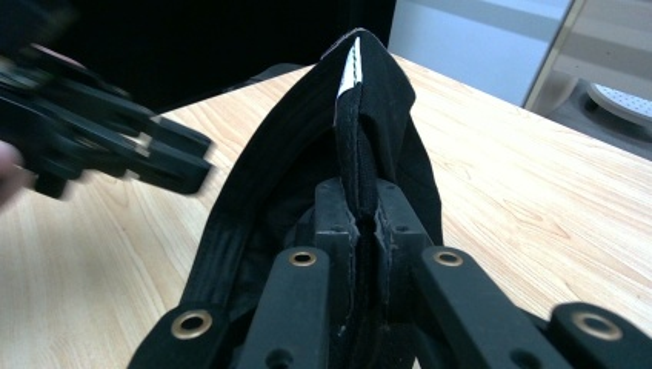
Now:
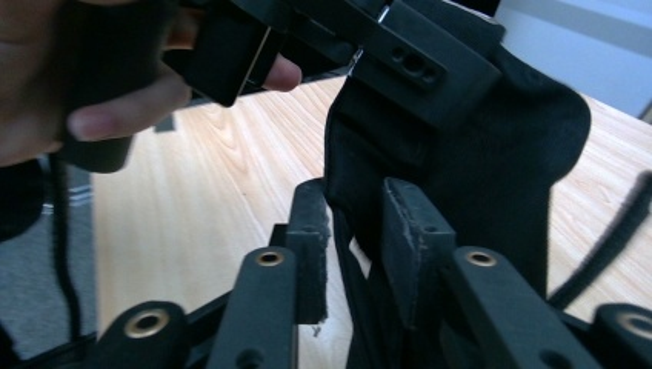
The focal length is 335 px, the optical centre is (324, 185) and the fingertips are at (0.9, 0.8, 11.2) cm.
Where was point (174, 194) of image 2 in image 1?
[45, 242]
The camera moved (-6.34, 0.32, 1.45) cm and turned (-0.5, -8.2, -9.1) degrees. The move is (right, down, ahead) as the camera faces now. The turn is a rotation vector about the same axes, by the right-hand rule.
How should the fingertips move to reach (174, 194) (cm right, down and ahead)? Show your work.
In image 1: (45, 242)
Lens distortion: small
Corrected for the turn = (45, 242) rotated by (0.5, 8.2, 9.1) degrees = (114, 197)
Parallax in x = 114 - 174 = -60 px
Pixels from centre = 114 - 324 = -210 px
Depth = (focal length * move right - pixels from centre * move ahead) / parallax = (335 * (-6.34) - (-210) * 1.45) / (-60) = (-2123.9 - (-304.5)) / (-60) = -1819.4 / (-60) = 30.3 cm
Right of the camera = (x - centre x) * depth / focal length = (174 - 324) * 30.3 / 335 = -13.6 cm
Down from the camera = (y - centre y) * depth / focal length = (194 - 185) * 30.3 / 335 = 0.8 cm
From the fingertips = (right, down, depth) - fingertips = (-13.6, 0.8, 30.3) - (0.9, 0.8, 11.2) = (-14.5, 0.0, 19.1) cm
Would the fingertips close on that exact spot? no
